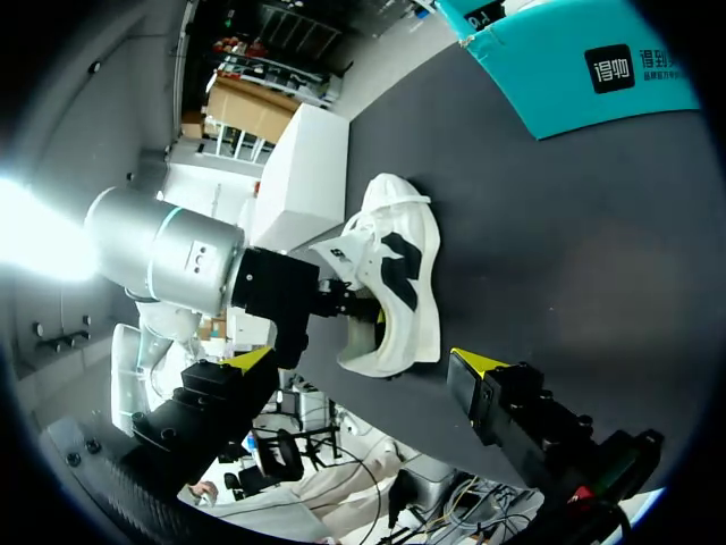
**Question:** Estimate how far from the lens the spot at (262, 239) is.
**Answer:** ~63 centimeters

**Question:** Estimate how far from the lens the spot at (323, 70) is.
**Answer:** ~265 centimeters

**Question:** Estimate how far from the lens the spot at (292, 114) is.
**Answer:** ~272 centimeters

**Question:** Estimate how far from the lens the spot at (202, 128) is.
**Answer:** ~326 centimeters

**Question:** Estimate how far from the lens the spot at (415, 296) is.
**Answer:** ~28 centimeters

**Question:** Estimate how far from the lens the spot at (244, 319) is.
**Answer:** ~339 centimeters

